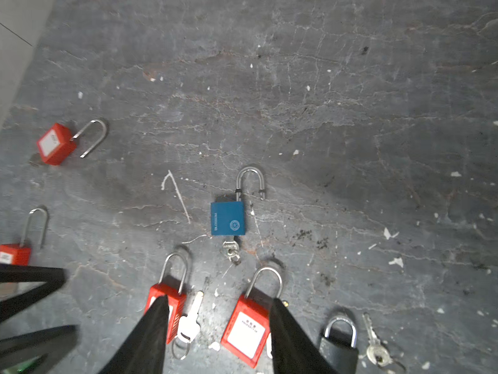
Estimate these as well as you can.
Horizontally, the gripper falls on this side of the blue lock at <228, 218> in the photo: left
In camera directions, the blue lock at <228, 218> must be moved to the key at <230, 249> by 0.3cm right, 3.4cm down and 0.7cm forward.
